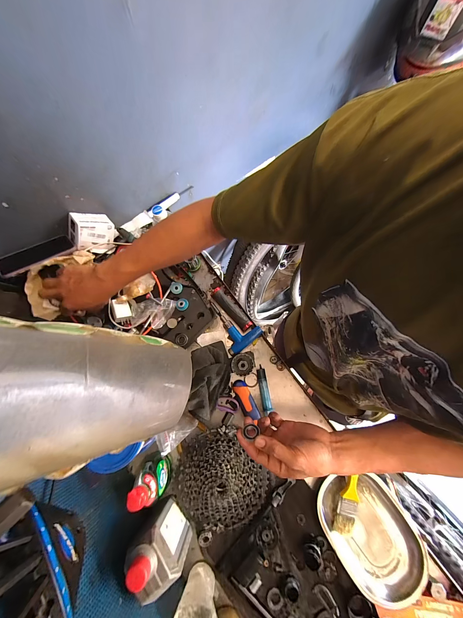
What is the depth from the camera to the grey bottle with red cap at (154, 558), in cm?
38.5
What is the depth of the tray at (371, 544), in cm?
44.8
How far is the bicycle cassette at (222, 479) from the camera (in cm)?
47.2
